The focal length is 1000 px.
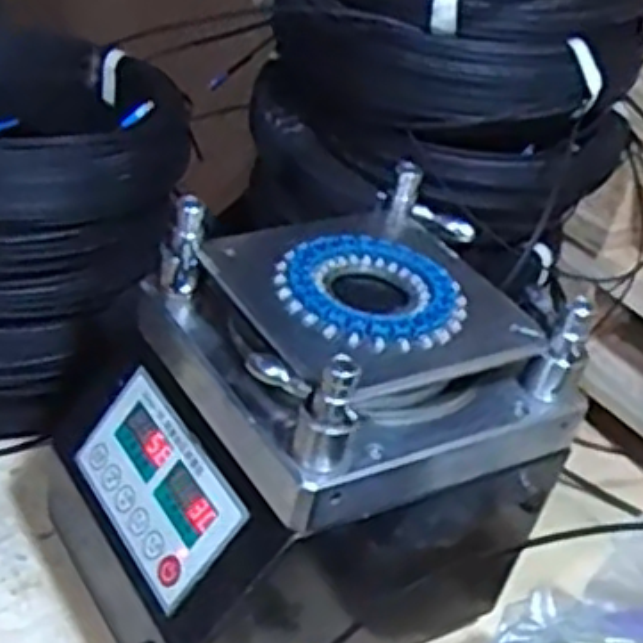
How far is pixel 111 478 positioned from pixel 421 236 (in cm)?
28.1

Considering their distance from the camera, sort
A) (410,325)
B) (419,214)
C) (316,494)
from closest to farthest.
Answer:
(316,494) → (410,325) → (419,214)

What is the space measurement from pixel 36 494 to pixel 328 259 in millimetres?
332

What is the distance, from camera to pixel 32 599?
733 mm

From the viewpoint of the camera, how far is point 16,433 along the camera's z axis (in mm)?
850

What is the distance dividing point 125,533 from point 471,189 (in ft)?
1.423

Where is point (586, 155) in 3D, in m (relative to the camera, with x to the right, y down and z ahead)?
(0.233, -0.145, 0.951)

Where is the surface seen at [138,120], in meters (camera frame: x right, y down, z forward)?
(-0.143, -0.155, 0.783)

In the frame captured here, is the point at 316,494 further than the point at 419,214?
No

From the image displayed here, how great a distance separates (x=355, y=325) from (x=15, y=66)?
49.8cm

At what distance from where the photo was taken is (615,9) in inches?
35.59

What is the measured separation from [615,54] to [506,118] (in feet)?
0.437

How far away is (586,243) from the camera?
1.144 m

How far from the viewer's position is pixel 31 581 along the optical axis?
0.743 m

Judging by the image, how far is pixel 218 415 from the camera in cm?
61.3

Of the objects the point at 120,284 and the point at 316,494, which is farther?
the point at 120,284

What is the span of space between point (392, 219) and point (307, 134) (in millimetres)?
252

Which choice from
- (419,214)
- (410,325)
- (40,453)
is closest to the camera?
(410,325)

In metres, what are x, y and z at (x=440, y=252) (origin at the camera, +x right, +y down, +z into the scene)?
(0.085, -0.049, 0.753)

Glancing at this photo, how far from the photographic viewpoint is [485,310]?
2.146ft

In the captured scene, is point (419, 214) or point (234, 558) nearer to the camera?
point (234, 558)

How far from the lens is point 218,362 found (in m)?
0.629

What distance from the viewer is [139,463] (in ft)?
2.152
